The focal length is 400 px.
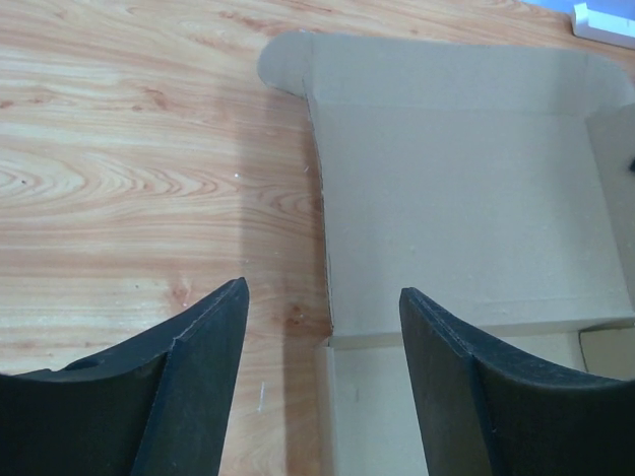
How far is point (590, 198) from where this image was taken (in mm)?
351

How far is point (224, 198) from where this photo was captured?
0.342 meters

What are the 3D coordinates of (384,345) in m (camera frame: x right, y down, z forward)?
(0.056, 0.090, 0.329)

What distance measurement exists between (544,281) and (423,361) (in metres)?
0.266

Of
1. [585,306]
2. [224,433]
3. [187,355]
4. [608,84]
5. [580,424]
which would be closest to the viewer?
[580,424]

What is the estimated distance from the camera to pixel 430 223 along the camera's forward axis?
33.0 cm

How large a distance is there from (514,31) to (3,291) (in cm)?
61.4

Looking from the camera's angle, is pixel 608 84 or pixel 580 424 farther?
pixel 608 84

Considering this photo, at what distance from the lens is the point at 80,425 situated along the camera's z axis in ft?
0.177

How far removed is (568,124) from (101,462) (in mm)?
439

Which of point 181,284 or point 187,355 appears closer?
point 187,355

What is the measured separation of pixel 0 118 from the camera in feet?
1.033

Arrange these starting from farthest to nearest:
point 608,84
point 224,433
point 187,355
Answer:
point 608,84 → point 224,433 → point 187,355

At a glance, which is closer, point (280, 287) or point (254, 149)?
point (280, 287)

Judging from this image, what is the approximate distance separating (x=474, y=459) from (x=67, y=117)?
0.375 metres

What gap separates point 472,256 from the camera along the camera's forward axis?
1.071 ft

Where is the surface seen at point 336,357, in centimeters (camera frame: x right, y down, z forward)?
(1.6, 9.8, 32.2)

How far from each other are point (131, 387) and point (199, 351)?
0.033 metres

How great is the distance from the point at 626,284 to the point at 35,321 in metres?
0.464

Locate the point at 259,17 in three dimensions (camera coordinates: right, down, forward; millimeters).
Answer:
(-60, -228, 411)

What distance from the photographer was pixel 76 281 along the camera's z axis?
29.3cm

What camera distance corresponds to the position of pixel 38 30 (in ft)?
1.132

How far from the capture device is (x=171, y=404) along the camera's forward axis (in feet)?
0.264
